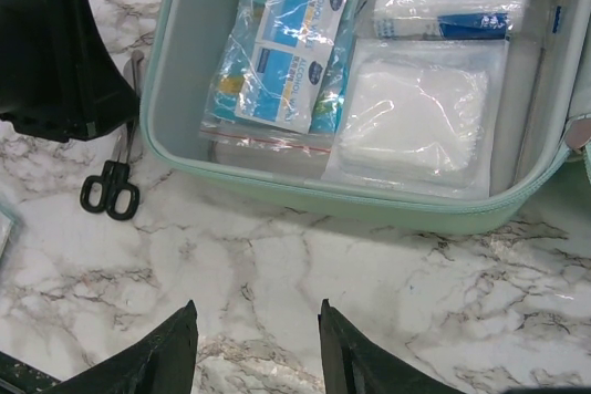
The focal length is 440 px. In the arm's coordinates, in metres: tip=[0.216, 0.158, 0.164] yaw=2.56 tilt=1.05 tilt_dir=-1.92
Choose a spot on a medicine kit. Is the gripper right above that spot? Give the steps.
Medicine kit: at (413, 110)
Where the gripper would land: (352, 315)
Gap right in the picture ≈ 0.048 m
Gap up in the picture ≈ 0.120 m
Picture right, in the arm's axes = (cos(yaw), sin(yaw)) = (cos(2.56), sin(2.56)) = (-0.836, 0.549)
Picture up, in the arm's axes = (-sin(yaw), cos(yaw)) = (-0.549, -0.836)
Move = gap right · picture right + gap up · picture up = 0.048 · (-0.836, 0.549) + 0.120 · (-0.549, -0.836) = (-0.106, -0.074) m
New position = tip + move = (0.216, 0.158) + (-0.106, -0.074) = (0.110, 0.084) m
Length of the move = √((-0.106)² + (-0.074)²) = 0.129 m
Lined up (within 0.02 m)? 0.129 ≥ 0.02, so no
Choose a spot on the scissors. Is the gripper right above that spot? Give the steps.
Scissors: at (113, 184)
Where the gripper would land: (352, 315)
Gap right in the picture ≈ -0.198 m
Gap up in the picture ≈ 0.112 m
Picture right, in the arm's axes = (cos(yaw), sin(yaw)) = (cos(2.56), sin(2.56)) = (-0.836, 0.549)
Picture up, in the arm's axes = (-sin(yaw), cos(yaw)) = (-0.549, -0.836)
Move = gap right · picture right + gap up · picture up = -0.198 · (-0.836, 0.549) + 0.112 · (-0.549, -0.836) = (0.104, -0.202) m
New position = tip + move = (0.216, 0.158) + (0.104, -0.202) = (0.320, -0.044) m
Length of the move = √(0.104² + (-0.202)²) = 0.227 m
Lined up (within 0.02 m)? 0.227 ≥ 0.02, so no
